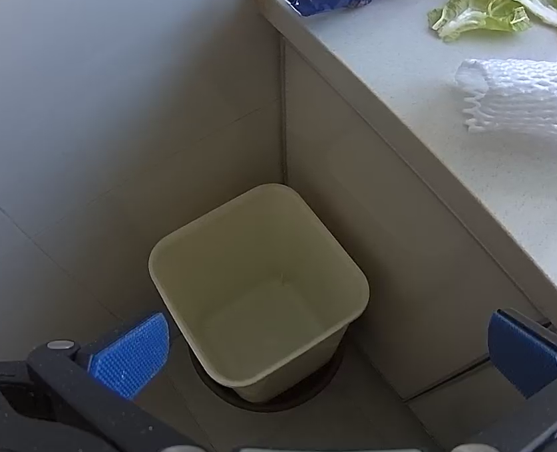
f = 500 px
Please compute the straight-line distance between the spot at (112, 165) and the cream square plastic bin @ (259, 289). Tell me briefly. Answer: approx 343 mm
What's the distance to the cream square plastic bin @ (259, 289) from the camera position? Tell me briefly. Answer: It's 755 mm away.
I'm wondering how far the spot at (341, 19) is from the spot at (477, 132). Tell me briefly. Answer: The distance is about 140 mm.
Can you tell if the spot at (281, 149) is more than 300 mm away from the camera? (yes/no) Answer: yes
How far is the spot at (120, 100) to the spot at (281, 149)? Tell me briefly. Answer: Just about 261 mm.
Find the real distance, not the image one, between the spot at (194, 256) and the spot at (205, 260). Tell me briefly. Answer: Just about 23 mm.
distance from camera to the spot at (194, 256)? Tell me briefly. Answer: Its depth is about 628 mm.
Give me the depth of the spot at (477, 132). Tell me briefly. Answer: About 319 mm from the camera.
